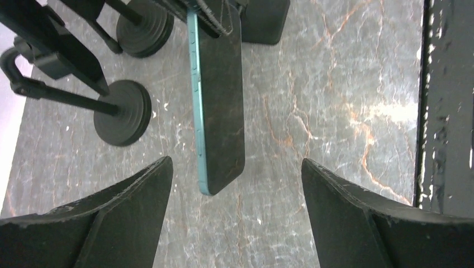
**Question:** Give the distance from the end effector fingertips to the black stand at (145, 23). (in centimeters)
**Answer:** 34.9cm.

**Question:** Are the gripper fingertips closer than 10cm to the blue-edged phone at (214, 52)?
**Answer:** Yes.

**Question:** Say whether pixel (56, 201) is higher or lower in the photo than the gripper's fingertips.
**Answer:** Lower.

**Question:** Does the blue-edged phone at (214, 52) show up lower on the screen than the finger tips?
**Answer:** No.

